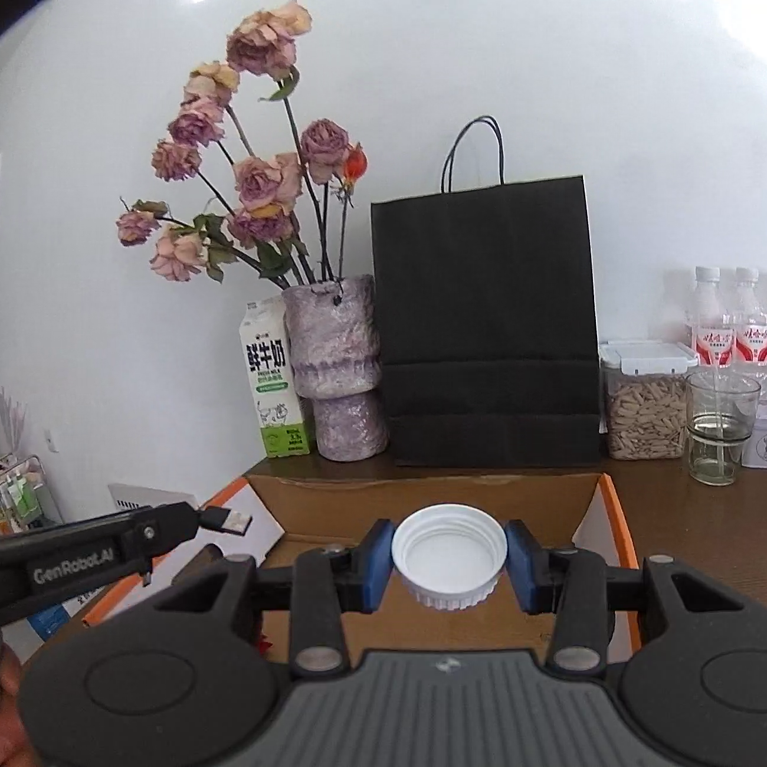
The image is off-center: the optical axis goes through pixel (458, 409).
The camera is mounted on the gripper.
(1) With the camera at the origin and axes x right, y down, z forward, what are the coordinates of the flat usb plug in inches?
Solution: (-3.6, 1.5, 6.4)
